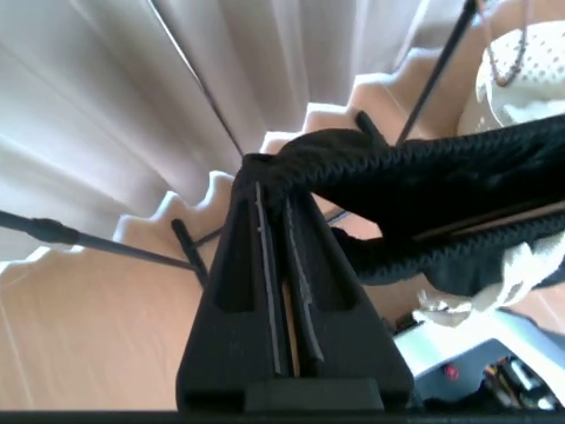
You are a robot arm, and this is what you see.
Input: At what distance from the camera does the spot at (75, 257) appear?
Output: 145 cm.
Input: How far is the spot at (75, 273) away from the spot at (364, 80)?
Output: roughly 133 cm
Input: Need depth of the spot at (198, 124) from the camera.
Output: 101 cm, roughly.
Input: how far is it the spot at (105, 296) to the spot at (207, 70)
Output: 99 cm
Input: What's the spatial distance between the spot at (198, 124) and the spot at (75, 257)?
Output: They're about 86 cm apart.
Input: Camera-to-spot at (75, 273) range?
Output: It's about 144 cm away.
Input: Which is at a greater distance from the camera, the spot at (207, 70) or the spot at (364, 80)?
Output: It would be the spot at (364, 80).
